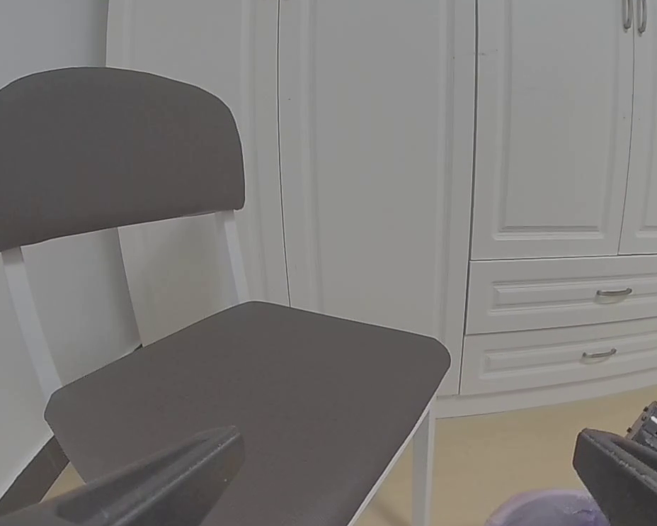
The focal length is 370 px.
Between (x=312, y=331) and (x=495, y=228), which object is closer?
(x=312, y=331)

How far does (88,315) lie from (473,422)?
3.562 feet

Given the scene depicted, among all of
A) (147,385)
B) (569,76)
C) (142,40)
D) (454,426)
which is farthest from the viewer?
(454,426)

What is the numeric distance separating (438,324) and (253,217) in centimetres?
47.5

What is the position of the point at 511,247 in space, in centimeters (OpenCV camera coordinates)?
(40.2, -3.5, 74.4)

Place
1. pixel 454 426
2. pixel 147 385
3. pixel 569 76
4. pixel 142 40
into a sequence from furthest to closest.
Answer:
pixel 454 426 > pixel 142 40 > pixel 569 76 > pixel 147 385

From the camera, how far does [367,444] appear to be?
299 mm

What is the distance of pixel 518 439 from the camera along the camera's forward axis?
0.778 m

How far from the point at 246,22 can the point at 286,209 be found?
0.392 metres

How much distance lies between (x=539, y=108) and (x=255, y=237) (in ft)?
2.186

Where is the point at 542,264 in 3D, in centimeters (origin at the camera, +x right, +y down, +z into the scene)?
(48.5, 0.4, 74.4)

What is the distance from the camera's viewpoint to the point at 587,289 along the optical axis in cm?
75.0

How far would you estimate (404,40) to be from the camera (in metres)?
0.643

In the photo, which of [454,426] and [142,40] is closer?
[142,40]

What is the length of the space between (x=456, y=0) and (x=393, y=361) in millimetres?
693

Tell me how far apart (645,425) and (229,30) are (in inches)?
35.06

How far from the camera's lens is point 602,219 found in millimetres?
703

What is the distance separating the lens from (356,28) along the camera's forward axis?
0.645m

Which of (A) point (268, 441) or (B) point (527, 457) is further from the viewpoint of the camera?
(B) point (527, 457)

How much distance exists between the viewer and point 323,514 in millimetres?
236

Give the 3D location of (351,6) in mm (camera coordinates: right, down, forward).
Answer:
(27, -503, 633)

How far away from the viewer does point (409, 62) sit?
65.5cm

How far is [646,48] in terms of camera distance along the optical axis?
56.8 cm
